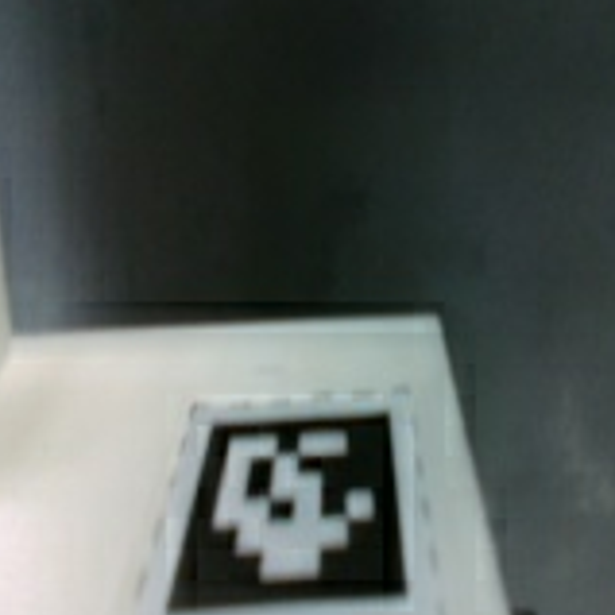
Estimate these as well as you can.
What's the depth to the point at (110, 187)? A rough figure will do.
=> About 14 centimeters from the camera.
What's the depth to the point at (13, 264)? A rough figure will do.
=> About 14 centimeters from the camera.
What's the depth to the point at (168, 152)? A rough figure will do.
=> About 14 centimeters from the camera.
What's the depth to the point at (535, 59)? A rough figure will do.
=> About 13 centimeters from the camera.
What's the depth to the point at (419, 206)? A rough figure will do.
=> About 13 centimeters from the camera.
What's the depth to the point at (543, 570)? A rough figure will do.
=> About 15 centimeters from the camera.
